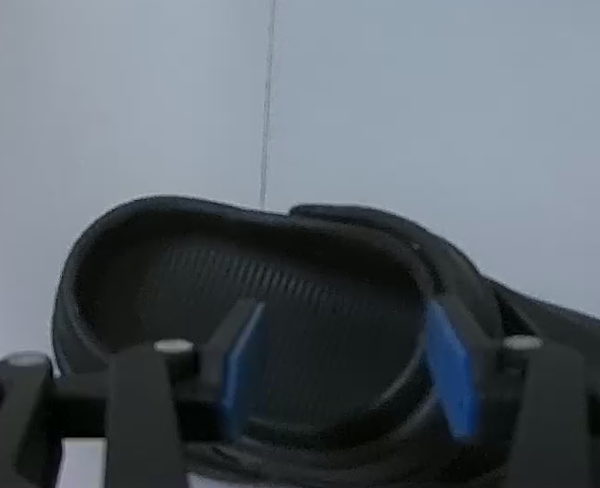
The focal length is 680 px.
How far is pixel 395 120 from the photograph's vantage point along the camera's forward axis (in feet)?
1.091

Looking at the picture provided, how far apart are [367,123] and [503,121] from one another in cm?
7.5

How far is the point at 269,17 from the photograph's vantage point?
0.354 metres

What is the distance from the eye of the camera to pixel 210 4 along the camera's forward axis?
1.160 feet

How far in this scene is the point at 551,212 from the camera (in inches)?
12.55

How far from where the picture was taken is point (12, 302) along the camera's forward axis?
0.270 m

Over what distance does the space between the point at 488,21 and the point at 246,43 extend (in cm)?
14.7

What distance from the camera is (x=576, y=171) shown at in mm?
332

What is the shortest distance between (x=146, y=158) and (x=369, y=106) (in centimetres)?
11.5

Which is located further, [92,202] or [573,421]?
[92,202]

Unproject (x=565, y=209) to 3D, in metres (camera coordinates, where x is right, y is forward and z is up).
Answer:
(0.134, 0.320, 0.015)

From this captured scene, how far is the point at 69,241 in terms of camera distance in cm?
28.5

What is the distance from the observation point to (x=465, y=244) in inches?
12.04

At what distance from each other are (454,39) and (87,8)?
0.209 metres

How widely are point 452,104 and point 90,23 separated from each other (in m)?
0.201

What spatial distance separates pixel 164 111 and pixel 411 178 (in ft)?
0.410

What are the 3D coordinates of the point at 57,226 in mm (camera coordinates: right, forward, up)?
(-108, 287, 6)

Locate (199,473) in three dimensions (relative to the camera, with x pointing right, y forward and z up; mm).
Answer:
(-37, 237, -85)

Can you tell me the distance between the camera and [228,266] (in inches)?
8.76
